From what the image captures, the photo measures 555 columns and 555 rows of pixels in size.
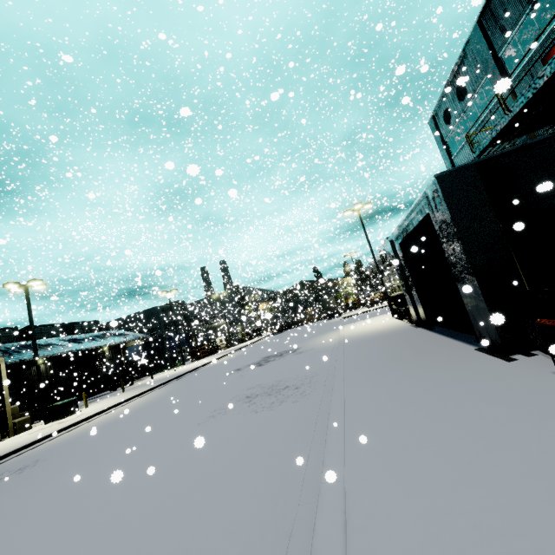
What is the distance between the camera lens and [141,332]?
45.8m

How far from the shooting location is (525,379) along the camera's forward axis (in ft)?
17.4

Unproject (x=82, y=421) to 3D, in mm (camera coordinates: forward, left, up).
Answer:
(16281, 11422, -8471)

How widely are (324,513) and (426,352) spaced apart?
290 inches

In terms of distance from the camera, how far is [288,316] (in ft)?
215

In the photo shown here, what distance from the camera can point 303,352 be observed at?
63.9 feet

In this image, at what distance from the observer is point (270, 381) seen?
12.9 metres

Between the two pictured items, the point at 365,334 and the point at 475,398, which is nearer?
the point at 475,398

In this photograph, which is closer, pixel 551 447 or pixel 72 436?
pixel 551 447

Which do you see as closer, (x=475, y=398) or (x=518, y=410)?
(x=518, y=410)

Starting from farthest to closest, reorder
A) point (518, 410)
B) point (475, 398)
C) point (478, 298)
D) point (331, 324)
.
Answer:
point (331, 324), point (478, 298), point (475, 398), point (518, 410)

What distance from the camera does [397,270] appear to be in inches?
608

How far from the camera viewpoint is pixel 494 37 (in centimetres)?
1455

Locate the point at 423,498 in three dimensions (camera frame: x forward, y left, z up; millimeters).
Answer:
(3115, -1640, -2478)

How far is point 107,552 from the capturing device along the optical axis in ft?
13.7

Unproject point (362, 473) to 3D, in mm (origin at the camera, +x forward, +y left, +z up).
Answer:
(3863, -1189, -2722)

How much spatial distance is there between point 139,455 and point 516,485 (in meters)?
8.83

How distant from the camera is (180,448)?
25.1 feet

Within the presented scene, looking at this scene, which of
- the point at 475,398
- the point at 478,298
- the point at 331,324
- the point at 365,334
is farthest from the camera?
the point at 331,324

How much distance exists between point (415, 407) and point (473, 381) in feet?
4.93

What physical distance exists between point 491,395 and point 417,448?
6.94 ft

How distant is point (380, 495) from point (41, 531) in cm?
658

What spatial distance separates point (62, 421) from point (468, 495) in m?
23.1
